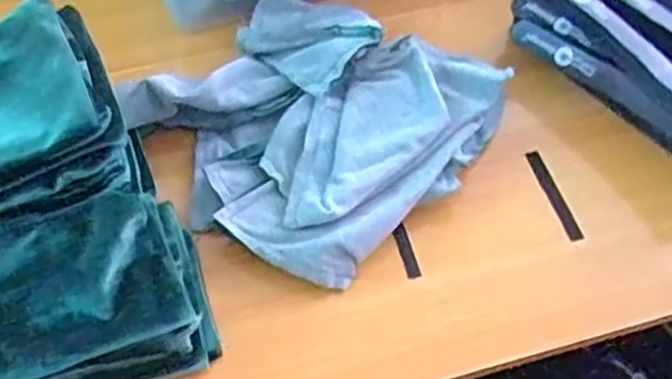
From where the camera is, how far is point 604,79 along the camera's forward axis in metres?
0.526

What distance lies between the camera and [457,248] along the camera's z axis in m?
0.483

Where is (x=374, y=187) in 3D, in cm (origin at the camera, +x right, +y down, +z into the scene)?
(2.5, -0.1, 47.1)

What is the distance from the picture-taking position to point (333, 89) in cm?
50.5

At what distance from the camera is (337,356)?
44.3cm

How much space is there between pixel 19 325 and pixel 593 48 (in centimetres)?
42.1

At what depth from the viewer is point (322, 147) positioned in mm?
487

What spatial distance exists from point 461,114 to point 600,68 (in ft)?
0.350

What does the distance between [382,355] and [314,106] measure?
174 mm

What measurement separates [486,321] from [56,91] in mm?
296

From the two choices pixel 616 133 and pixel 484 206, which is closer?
pixel 484 206

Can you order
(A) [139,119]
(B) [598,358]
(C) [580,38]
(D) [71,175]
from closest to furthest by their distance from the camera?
1. (D) [71,175]
2. (A) [139,119]
3. (C) [580,38]
4. (B) [598,358]

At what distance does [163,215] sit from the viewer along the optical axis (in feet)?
1.452

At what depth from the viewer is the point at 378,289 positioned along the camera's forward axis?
46.2 cm

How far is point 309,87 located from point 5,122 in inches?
7.64

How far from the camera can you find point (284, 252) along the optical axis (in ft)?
1.489

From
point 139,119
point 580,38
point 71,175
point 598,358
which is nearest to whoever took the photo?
point 71,175

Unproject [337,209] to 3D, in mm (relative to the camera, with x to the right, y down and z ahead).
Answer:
(1, 12, 455)

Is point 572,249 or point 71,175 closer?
point 71,175

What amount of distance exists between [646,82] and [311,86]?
228 mm

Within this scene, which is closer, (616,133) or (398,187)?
(398,187)

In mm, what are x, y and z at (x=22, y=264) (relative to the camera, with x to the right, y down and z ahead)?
(-180, 43, 410)

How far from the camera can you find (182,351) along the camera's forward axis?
0.413 metres
